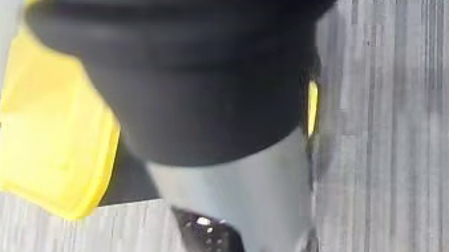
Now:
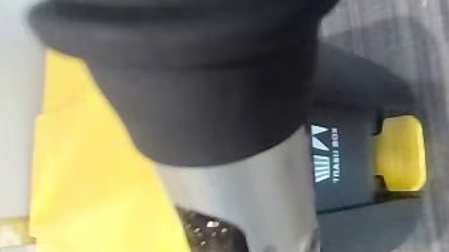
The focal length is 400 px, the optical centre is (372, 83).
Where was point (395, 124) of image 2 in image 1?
hidden
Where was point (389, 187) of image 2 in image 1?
hidden
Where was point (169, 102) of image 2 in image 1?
on the gripper
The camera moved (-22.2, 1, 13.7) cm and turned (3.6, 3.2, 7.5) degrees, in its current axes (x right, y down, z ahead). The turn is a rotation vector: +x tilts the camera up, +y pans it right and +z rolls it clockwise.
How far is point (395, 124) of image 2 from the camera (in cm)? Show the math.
In image 1: hidden, so can't triangulate
Depth ≈ 60.3 cm
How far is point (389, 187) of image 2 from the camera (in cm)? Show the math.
In image 1: hidden, so can't triangulate
Depth ≈ 58.7 cm
